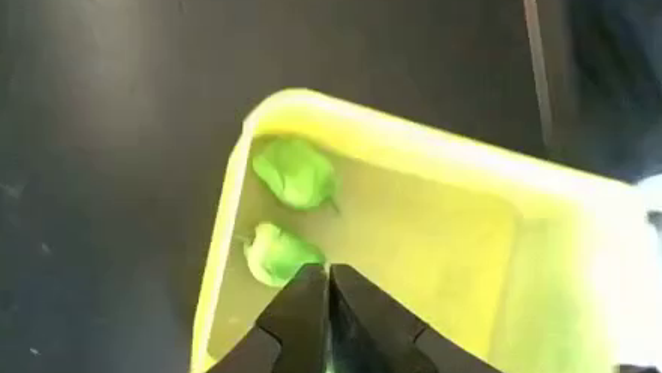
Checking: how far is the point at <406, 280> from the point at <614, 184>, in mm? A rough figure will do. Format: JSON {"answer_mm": 98}
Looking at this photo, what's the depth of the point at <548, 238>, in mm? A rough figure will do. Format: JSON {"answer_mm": 251}
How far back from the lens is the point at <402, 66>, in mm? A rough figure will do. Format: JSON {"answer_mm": 245}
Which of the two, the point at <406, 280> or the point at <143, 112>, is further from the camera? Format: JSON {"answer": "point at <406, 280>"}
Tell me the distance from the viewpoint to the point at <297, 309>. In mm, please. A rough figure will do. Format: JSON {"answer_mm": 79}
